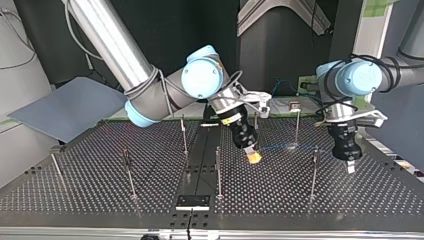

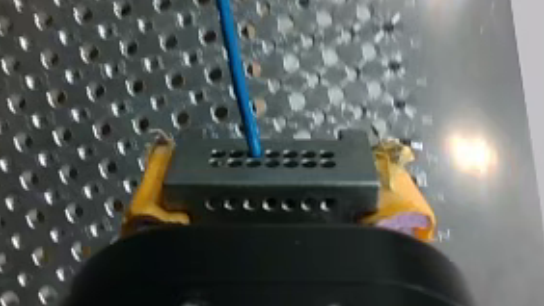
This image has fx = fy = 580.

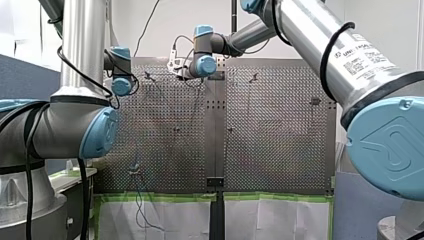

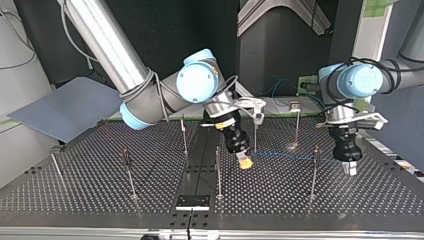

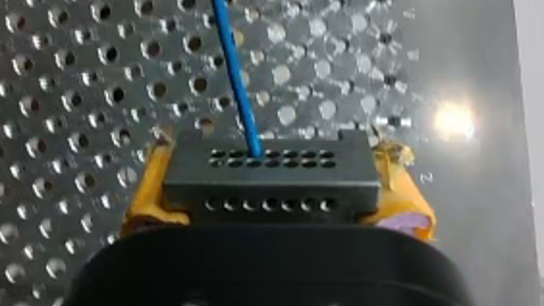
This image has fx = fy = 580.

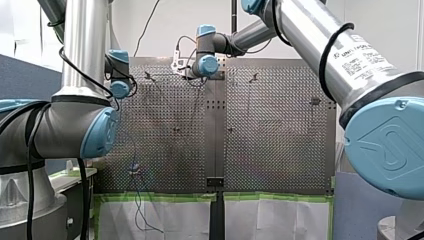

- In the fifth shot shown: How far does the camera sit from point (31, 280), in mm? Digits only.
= 285
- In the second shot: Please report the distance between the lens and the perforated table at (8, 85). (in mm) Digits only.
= 296
